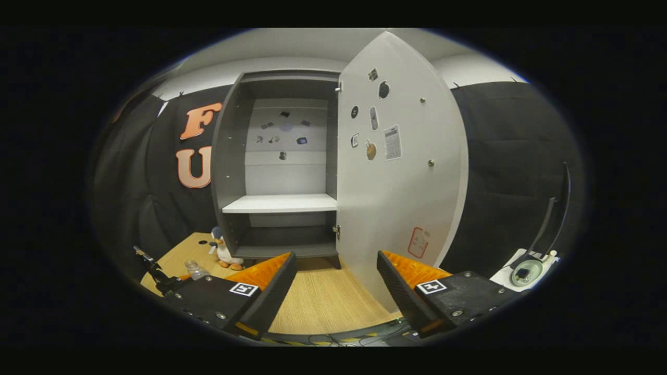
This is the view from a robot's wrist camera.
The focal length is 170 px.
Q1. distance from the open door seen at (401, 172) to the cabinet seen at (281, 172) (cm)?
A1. 70.5 cm

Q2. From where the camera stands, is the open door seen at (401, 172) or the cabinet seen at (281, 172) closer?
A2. the open door

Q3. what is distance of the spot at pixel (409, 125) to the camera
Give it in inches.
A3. 7.5 in

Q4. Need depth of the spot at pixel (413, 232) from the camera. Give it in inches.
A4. 7.7 in

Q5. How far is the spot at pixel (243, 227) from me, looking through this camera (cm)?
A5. 73.7 cm

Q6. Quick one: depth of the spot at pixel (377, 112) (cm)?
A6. 27.3 cm

